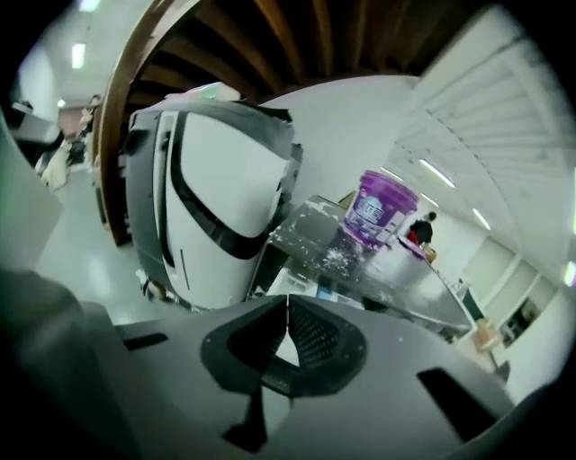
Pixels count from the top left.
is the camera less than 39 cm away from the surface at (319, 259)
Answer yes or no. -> Yes.
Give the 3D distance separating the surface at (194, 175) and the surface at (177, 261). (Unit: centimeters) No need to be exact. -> 35 cm.
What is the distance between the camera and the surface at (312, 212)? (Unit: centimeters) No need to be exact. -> 37 cm.
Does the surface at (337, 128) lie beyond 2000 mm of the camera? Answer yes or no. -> No.
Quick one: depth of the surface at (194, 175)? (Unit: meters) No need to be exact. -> 0.31 m.
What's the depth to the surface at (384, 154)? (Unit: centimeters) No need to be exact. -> 113 cm.
